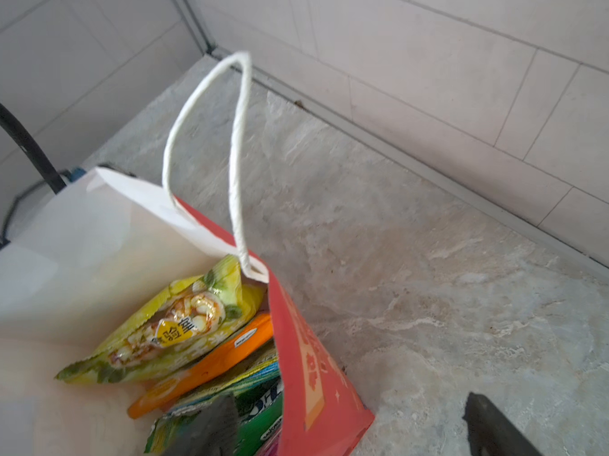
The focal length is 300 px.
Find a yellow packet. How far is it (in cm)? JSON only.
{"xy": [202, 308], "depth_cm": 25.9}
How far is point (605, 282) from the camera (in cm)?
37.5
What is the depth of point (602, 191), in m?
0.323
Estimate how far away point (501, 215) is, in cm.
43.1
